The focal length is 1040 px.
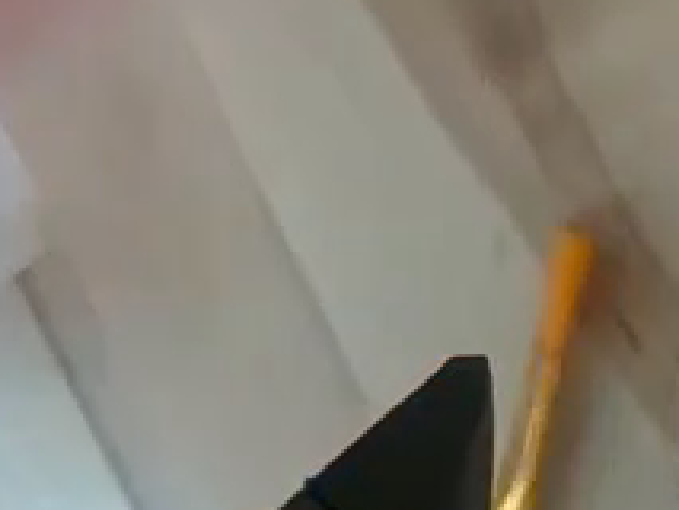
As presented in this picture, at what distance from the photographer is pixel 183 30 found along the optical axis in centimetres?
18.4

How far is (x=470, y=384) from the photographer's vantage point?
98 millimetres

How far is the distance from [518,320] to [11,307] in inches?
4.06

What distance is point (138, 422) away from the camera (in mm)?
196

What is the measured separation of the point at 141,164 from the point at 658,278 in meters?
0.095

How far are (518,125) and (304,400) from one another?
6.0 centimetres

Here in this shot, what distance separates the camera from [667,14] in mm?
143

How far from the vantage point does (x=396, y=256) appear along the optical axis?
16.7 centimetres

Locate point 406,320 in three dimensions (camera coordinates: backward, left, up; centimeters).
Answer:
(-16.7, -1.1, -1.0)

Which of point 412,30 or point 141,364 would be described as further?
point 141,364

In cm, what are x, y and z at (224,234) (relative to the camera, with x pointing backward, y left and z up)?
(-18.4, 1.9, 0.4)

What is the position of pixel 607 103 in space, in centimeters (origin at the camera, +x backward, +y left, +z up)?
(-14.8, -4.0, 2.2)

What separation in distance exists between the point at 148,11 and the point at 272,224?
4.5cm

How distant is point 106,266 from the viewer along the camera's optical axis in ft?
0.646

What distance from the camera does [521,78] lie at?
154 mm

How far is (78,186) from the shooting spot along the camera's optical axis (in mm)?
199

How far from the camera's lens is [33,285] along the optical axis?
20.6 cm

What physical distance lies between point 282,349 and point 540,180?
0.055 m

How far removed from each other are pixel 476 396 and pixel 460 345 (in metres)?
0.068

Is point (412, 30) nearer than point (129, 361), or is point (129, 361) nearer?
point (412, 30)

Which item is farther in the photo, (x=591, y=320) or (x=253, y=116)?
(x=253, y=116)
